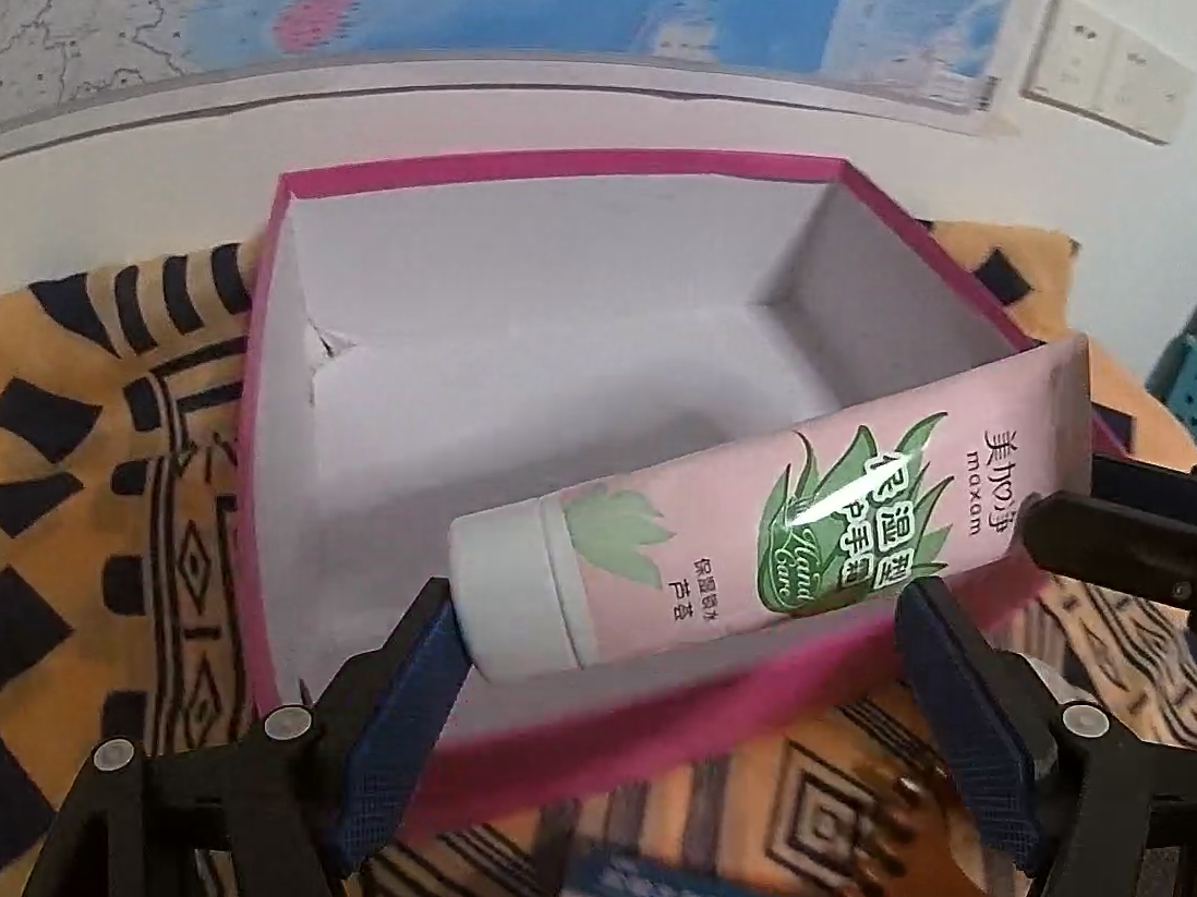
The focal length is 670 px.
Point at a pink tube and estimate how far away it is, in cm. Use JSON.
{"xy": [772, 536], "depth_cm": 11.5}
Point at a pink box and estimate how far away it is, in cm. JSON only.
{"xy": [565, 743], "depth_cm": 12.9}
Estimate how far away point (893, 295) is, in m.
0.34
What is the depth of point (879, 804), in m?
0.21
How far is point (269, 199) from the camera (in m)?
0.28
